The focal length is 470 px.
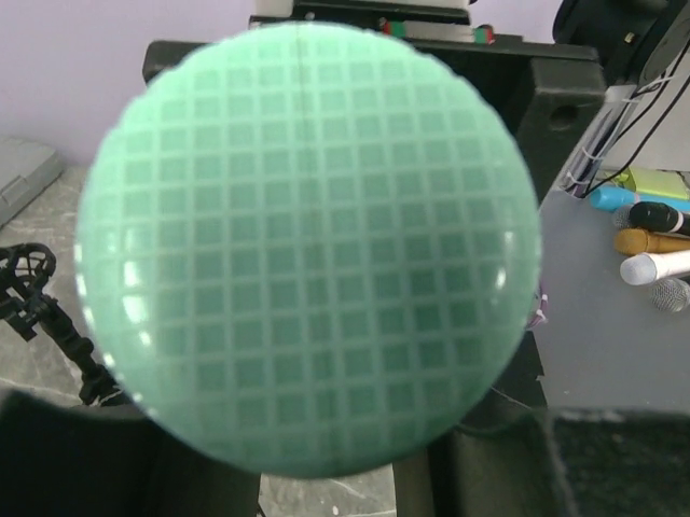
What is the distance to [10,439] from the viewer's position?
0.032m

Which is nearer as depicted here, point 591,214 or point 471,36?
point 471,36

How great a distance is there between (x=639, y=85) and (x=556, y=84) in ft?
1.119

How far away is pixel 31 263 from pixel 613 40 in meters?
0.554

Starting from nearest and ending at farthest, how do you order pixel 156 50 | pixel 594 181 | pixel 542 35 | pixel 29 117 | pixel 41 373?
pixel 156 50
pixel 41 373
pixel 542 35
pixel 29 117
pixel 594 181

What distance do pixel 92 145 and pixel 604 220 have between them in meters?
0.881

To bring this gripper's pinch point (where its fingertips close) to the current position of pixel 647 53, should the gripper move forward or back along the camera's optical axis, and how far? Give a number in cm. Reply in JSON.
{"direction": "forward", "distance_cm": 21.4}

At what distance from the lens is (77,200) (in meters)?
0.718

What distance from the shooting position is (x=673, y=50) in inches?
14.91

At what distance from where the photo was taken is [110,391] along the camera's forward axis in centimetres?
46.7

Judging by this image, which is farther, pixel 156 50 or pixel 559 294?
pixel 559 294

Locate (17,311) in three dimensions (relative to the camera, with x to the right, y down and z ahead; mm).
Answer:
(-268, 44, 382)

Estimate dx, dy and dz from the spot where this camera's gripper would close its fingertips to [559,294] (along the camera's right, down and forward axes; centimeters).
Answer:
(31.6, 3.4, 52.2)

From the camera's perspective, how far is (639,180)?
2.732 ft

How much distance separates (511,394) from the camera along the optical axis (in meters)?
0.561

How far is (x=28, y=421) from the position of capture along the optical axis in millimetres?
34

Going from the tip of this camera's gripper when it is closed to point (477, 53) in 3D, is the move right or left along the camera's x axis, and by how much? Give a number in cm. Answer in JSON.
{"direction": "right", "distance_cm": 3.9}

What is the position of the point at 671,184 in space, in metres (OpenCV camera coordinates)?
(0.598, -0.135, 0.836)

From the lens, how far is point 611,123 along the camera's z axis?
71.0 cm

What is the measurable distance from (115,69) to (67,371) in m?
0.435

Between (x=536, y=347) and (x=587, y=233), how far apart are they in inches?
10.56

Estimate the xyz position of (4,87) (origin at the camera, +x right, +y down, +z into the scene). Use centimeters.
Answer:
(-51.4, -25.8, 70.6)

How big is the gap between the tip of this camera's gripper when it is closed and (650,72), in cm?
39.0

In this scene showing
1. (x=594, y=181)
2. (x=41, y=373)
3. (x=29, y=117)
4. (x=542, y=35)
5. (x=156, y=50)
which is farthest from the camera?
(x=594, y=181)

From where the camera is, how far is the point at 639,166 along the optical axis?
2.888 ft

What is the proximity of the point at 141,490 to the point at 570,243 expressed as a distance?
2.650ft

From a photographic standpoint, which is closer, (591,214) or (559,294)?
(559,294)
